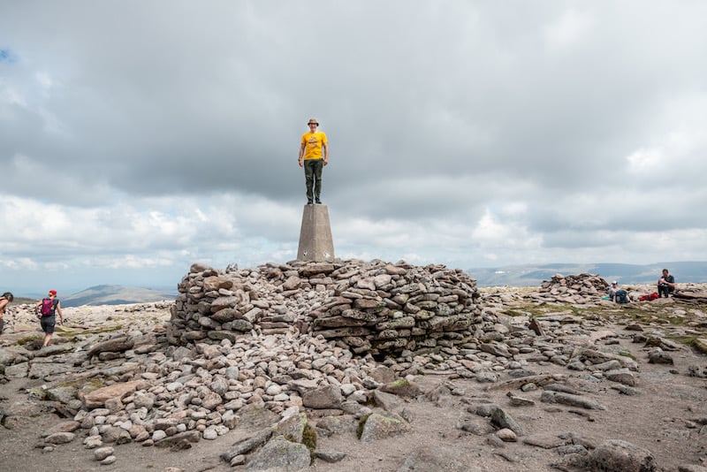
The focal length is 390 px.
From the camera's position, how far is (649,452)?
5352 mm

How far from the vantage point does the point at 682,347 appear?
1193 centimetres

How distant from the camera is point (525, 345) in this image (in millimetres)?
13102

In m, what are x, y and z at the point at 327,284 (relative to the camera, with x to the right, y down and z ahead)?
(-0.97, 1.79, 14.55)

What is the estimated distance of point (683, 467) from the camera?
4.97 meters

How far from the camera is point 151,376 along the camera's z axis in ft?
32.2

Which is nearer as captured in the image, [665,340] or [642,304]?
[665,340]

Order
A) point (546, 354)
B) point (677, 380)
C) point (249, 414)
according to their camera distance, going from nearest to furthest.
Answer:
point (249, 414) → point (677, 380) → point (546, 354)

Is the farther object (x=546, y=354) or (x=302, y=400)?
(x=546, y=354)

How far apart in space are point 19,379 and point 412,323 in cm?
1115

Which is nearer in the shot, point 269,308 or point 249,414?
point 249,414

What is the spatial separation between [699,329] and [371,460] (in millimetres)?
16067

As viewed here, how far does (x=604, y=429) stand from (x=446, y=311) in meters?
6.33

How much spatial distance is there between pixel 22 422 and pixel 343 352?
7.14 metres

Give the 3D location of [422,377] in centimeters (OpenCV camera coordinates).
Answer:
(180, 367, 1014)

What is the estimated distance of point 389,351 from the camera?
38.2 feet

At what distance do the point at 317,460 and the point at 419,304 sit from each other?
23.5ft

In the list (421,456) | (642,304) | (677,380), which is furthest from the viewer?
(642,304)

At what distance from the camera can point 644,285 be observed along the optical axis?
3784 cm

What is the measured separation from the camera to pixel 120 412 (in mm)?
8211

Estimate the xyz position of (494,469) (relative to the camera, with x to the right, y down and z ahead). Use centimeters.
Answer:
(191, 316, 530)

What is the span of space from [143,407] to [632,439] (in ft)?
29.8

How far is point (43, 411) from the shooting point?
865 centimetres
